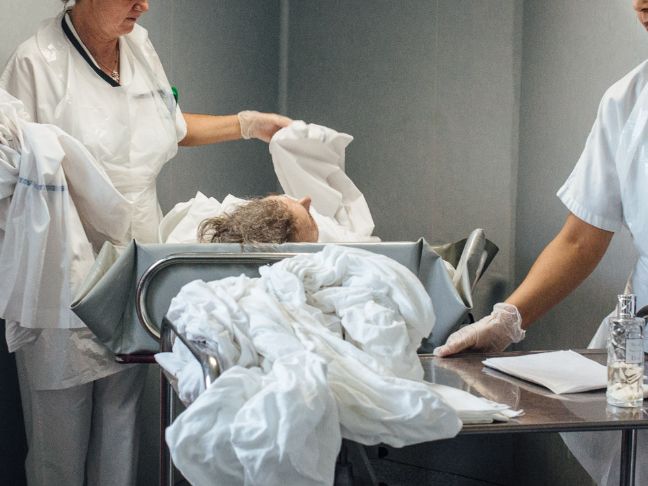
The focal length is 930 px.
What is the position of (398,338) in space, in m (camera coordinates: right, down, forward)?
(0.11, 0.14, 1.35)

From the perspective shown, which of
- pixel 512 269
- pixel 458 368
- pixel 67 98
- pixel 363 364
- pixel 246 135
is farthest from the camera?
pixel 512 269

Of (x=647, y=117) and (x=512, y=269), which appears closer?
(x=647, y=117)

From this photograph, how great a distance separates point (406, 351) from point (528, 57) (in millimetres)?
2018

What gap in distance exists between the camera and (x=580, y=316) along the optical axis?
9.03ft

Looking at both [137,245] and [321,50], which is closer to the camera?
[137,245]

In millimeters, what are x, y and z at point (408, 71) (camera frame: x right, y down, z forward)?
(306, -623, 3363)

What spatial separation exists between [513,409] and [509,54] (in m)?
2.09

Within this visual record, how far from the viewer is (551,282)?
190 cm

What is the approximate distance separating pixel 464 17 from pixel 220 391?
7.96 feet

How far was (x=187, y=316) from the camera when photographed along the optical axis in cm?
131

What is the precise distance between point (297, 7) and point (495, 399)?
250 cm

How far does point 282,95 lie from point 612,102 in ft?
6.41

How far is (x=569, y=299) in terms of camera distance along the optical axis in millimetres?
2811

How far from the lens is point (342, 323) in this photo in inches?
55.3

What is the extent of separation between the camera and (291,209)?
2215mm

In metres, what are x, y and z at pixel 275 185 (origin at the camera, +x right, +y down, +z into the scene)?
(-0.19, -0.23, 3.67)

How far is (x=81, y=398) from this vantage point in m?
2.23

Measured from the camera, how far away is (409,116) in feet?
11.1

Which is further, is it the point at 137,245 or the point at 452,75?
the point at 452,75

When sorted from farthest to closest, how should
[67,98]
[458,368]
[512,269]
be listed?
[512,269] → [67,98] → [458,368]

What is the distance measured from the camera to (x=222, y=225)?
212cm

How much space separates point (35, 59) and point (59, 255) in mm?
494
